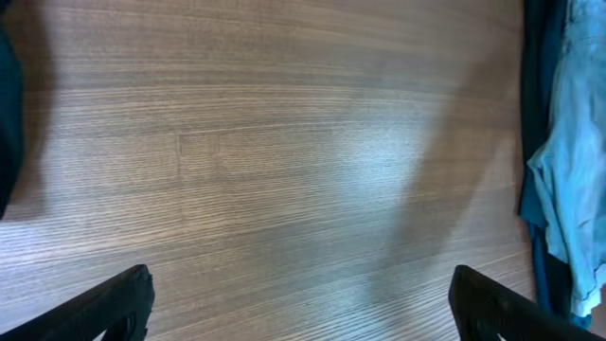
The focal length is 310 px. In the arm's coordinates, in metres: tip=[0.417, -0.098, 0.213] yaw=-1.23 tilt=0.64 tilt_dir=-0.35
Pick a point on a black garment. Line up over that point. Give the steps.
Black garment: pixel (15, 152)
Spot straight below the gripper: (203, 209)
Error right in the image ≈ -0.135 m
Error up in the image ≈ 0.048 m
Image right, in the arm's axes = (cos(yaw), sin(yaw)) = (cos(-1.23), sin(-1.23)) = (0.334, -0.942)
Image up, in the arm's axes = (-sin(yaw), cos(yaw)) = (0.942, 0.334)
Move = error right × image right + error up × image up = -0.135 × (0.334, -0.942) + 0.048 × (0.942, 0.334) = (0.000, 0.143) m
Goal = tip + move = (0.417, -0.098) + (0.000, 0.143) = (0.417, 0.045) m
Length of the move = √(0.000² + 0.143²) = 0.143 m
Lined up before moving (within 0.02 m)? 0.143 ≥ 0.02, so no
